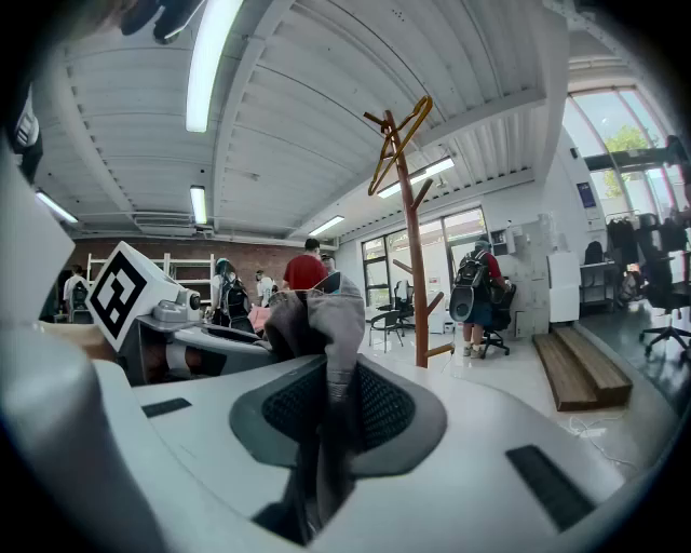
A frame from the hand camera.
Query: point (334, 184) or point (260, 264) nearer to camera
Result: Point (334, 184)
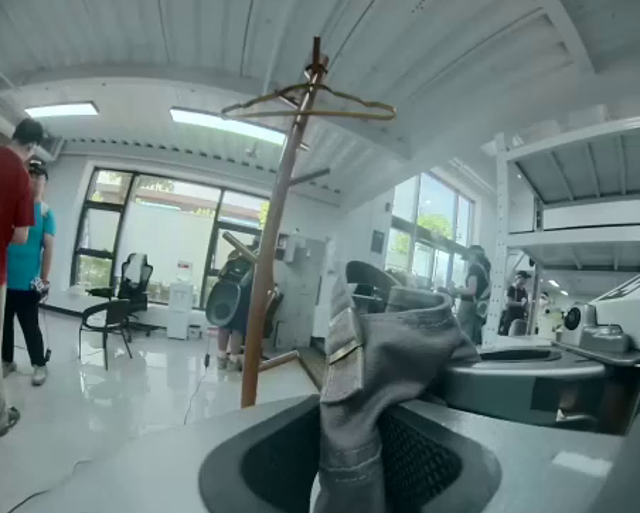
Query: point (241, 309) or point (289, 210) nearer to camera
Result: Point (241, 309)
